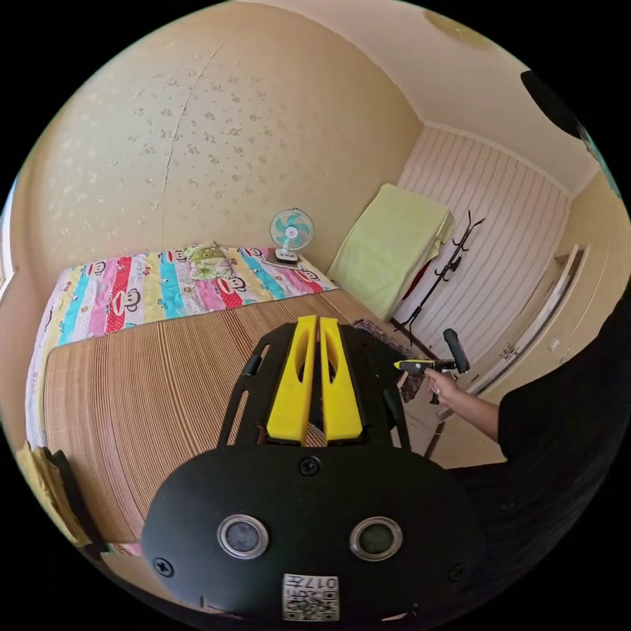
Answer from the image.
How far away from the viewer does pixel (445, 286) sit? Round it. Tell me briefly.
The depth is 168cm.
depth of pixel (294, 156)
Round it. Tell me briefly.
97cm or so.
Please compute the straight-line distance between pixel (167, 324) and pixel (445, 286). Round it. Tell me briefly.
The distance is about 227cm.
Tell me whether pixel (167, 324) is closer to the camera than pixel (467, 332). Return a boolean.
True
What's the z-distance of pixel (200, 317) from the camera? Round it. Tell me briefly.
Maybe 69cm.
